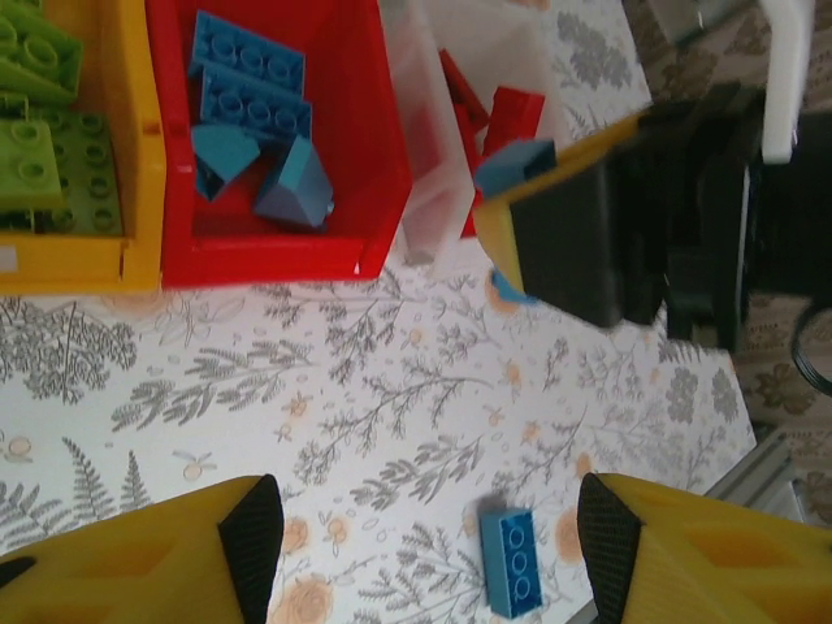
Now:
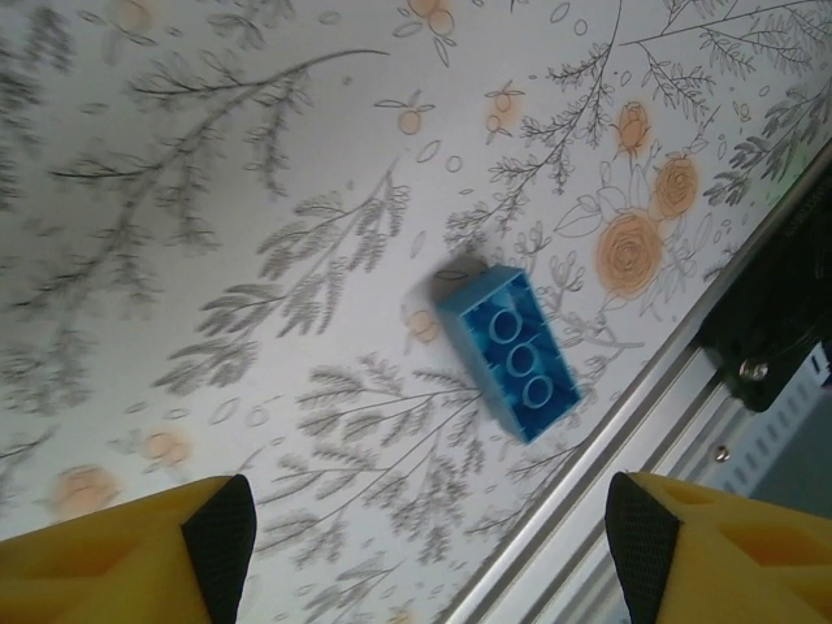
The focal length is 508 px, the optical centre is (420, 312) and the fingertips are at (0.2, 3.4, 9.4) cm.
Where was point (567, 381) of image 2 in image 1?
[537, 588]
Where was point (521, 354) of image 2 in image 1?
[520, 558]
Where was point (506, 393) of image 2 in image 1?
[508, 579]
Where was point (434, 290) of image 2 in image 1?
[480, 507]
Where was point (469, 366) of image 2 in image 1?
[484, 561]
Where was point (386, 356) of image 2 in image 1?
[448, 533]
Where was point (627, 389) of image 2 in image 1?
out of view
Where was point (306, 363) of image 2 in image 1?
[414, 517]
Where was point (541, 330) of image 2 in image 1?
[530, 550]
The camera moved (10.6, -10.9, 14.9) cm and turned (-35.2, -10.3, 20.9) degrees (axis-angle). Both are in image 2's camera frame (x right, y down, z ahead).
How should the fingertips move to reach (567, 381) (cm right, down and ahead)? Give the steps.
Match in image 1: (537, 588)
Lens distortion: small
With the camera's turn undone = (537, 588) rotated by (35.2, 10.3, -20.9) degrees = (656, 191)
Disparity in y = 191 - 381 = -190 px
Pixels from centre = 191 - 312 = -121 px
Depth = (focal length · move down - pixels from centre · move ahead) / disparity = (508 · (-10.9) - (-121) · 14.9) / (-190) = (-5537.2 - (-1802.9)) / (-190) = -3734.3 / (-190) = 19.7 cm
Right of the camera = (x - centre x) · depth / focal length = (567 - 420) · 19.7 / 508 = 5.7 cm
Down from the camera = (y - centre y) · depth / focal length = (381 - 312) · 19.7 / 508 = 2.7 cm
From the fingertips = (right, down, depth) - fingertips = (5.7, 2.7, 19.7) - (0.2, 3.4, 9.4) = (5.5, -0.7, 10.3) cm
Would closing now pinch that exact spot? no
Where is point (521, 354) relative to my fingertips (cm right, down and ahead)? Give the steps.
Match in image 1: (520, 558)
Lens distortion: small
With the camera's turn undone = (520, 558) rotated by (35.2, 10.3, -20.9) degrees = (634, 170)
Disparity in y = 170 - 354 = -184 px
Pixels from centre = 170 - 312 = -142 px
Depth = (focal length · move down - pixels from centre · move ahead) / disparity = (508 · (-10.9) - (-142) · 14.9) / (-184) = (-5537.2 - (-2115.8)) / (-184) = -3421.4 / (-184) = 18.6 cm
Right of the camera = (x - centre x) · depth / focal length = (521 - 420) · 18.6 / 508 = 3.7 cm
Down from the camera = (y - centre y) · depth / focal length = (354 - 312) · 18.6 / 508 = 1.5 cm
From the fingertips = (right, down, depth) - fingertips = (3.7, 1.5, 18.6) - (0.2, 3.4, 9.4) = (3.5, -1.9, 9.2) cm
Would closing now pinch that exact spot? no
